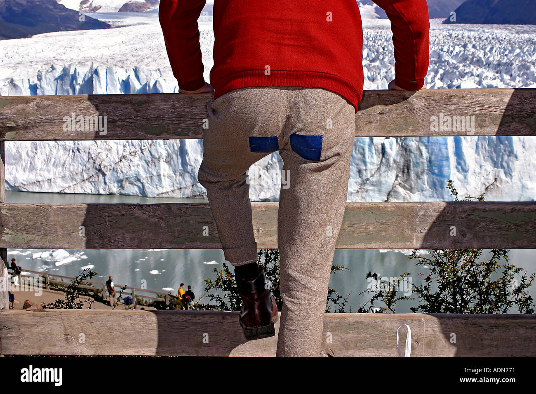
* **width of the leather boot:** 11 centimeters.
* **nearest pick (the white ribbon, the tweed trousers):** The tweed trousers.
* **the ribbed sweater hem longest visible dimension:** 38 centimeters.
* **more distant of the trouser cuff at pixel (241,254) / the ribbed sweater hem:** The trouser cuff.
